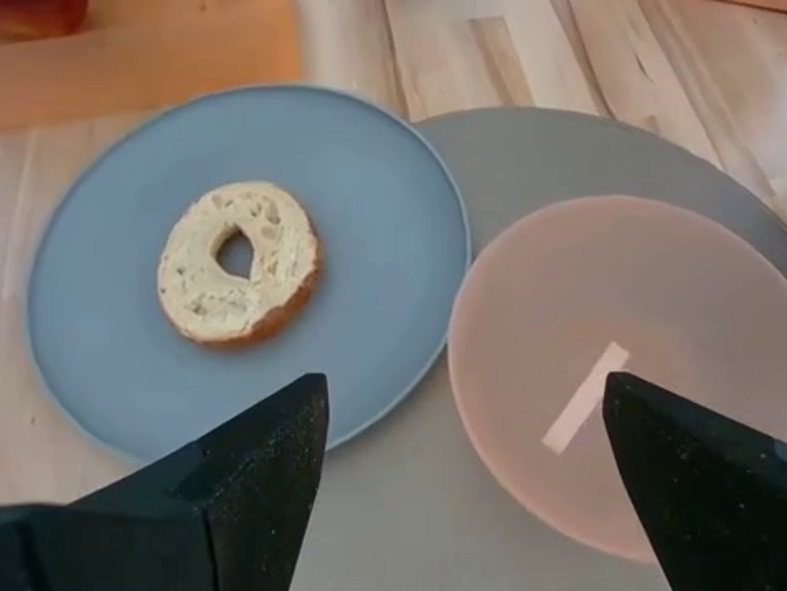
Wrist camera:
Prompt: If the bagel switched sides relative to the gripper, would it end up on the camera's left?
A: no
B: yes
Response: A

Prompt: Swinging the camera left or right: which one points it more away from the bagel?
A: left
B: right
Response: B

